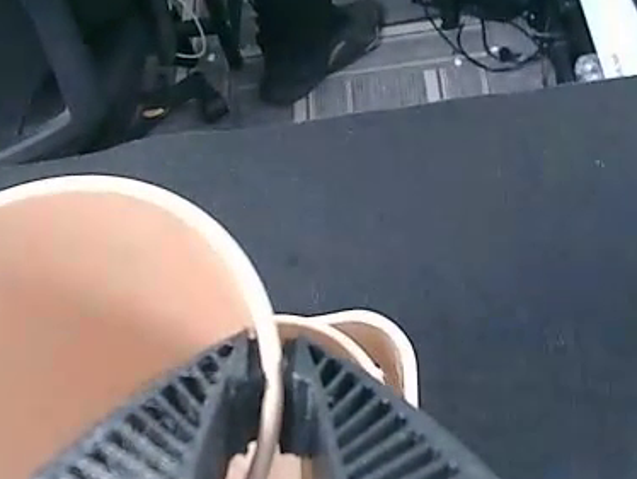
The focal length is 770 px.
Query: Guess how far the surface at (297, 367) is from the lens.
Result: About 125 mm.
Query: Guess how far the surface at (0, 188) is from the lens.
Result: About 448 mm.
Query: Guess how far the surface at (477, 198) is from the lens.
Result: About 388 mm.
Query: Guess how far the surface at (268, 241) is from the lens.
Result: About 399 mm.
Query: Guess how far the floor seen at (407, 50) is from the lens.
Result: About 996 mm.
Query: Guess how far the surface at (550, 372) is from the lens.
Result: About 343 mm.
